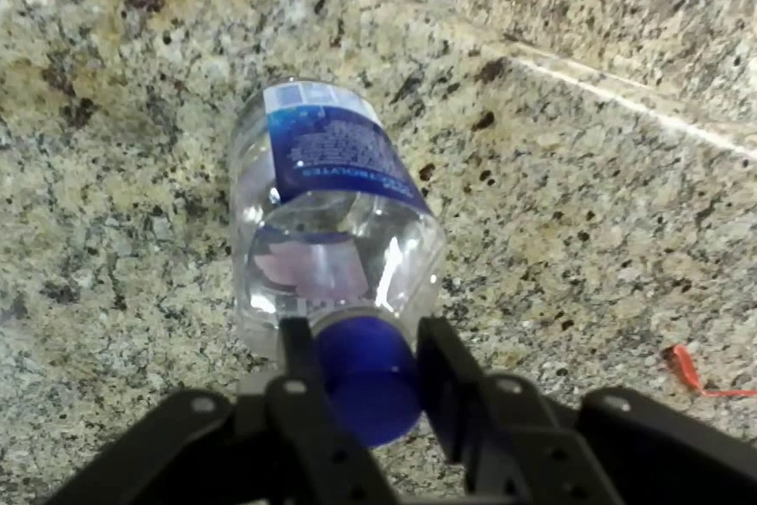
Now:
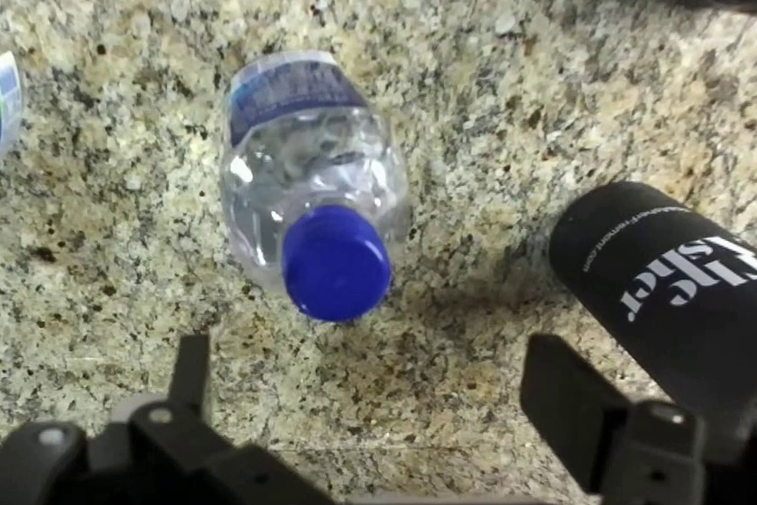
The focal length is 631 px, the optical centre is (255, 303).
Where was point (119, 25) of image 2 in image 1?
out of view
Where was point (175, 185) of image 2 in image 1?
out of view
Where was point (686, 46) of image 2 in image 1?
out of view
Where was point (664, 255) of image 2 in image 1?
out of view
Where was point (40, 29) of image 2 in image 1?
out of view
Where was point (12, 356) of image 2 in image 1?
out of view
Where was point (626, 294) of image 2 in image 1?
out of view
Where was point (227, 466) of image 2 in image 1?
on the gripper
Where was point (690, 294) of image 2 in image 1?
out of view
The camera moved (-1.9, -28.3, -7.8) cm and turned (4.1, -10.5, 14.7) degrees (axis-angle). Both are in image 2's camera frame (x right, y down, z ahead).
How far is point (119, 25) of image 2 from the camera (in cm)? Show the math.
Same point in image 1: out of view, so can't triangulate
Depth by eye ≈ 30.5 cm
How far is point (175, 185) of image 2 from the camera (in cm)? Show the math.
Same point in image 1: out of view, so can't triangulate
Depth by eye ≈ 34.7 cm
